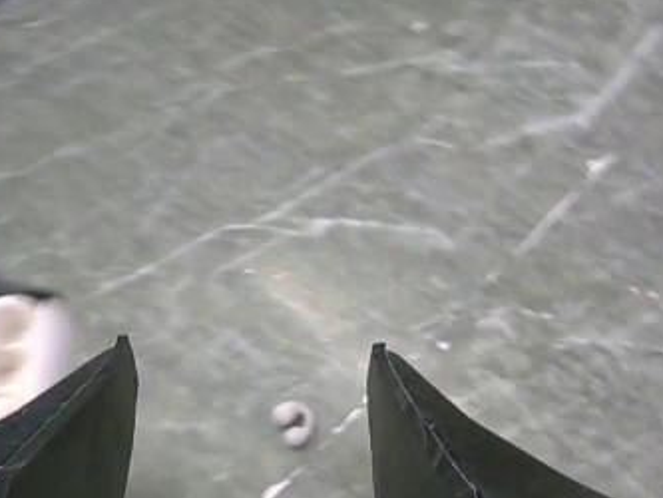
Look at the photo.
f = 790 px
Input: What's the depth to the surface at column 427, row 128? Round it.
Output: Approx. 0.57 meters.
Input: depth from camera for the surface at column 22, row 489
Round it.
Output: Approx. 0.08 meters.
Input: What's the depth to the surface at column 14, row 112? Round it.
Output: Approx. 0.65 meters.
